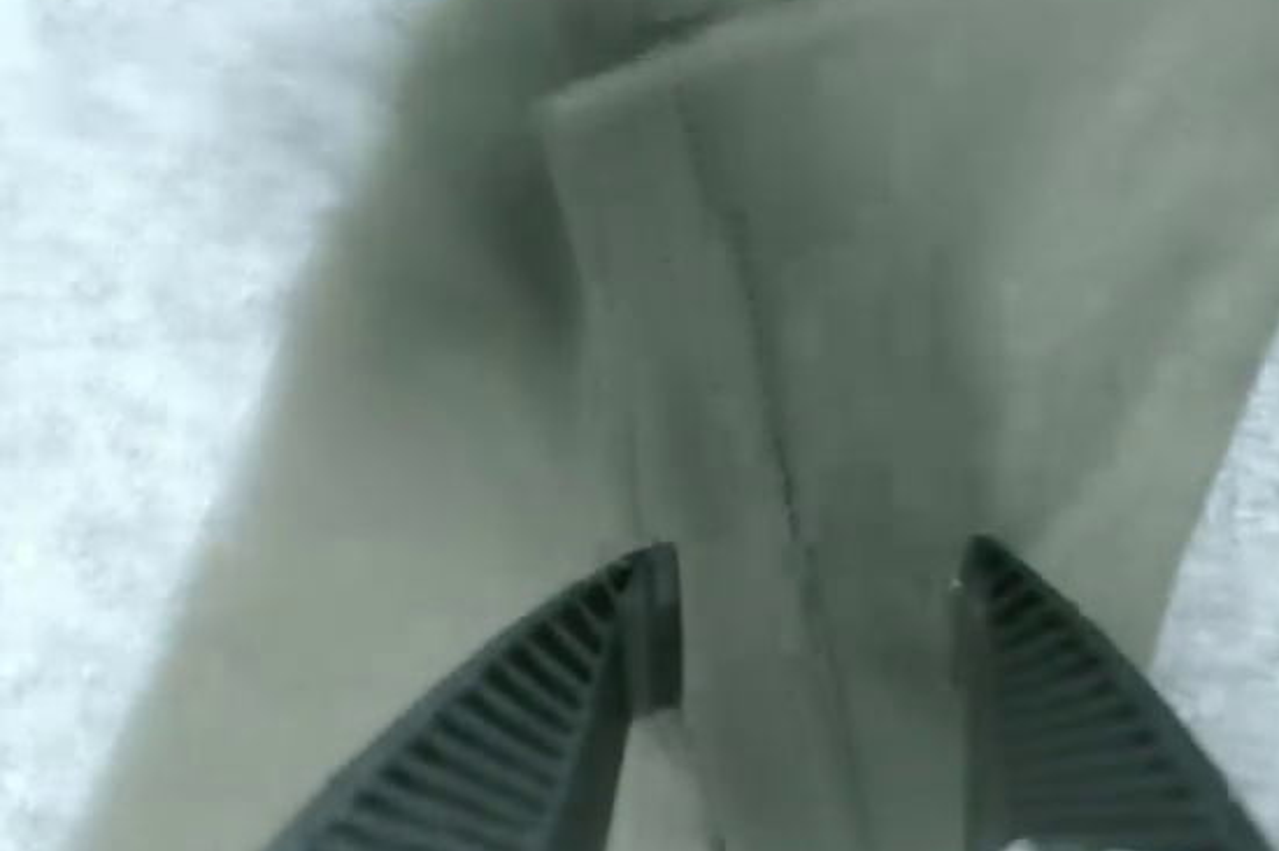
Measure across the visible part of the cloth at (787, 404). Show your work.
Actual size ≈ 13.3 cm
Edges: (352, 215), (1170, 572)
Size in the image = √((1170 − 352)² + (572 − 215)²) = 893 px
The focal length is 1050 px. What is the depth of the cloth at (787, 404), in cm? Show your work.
Depth = focal length × actual size ÷ size in the image = 1050 × 13.3 ÷ 893 = 15.6 cm
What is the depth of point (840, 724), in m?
0.139
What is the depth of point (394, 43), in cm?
16.0
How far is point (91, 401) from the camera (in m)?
0.179
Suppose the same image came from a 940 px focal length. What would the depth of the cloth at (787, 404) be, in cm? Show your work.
Depth = focal length × actual size ÷ size in the image = 940 × 13.3 ÷ 893 = 14.0 cm
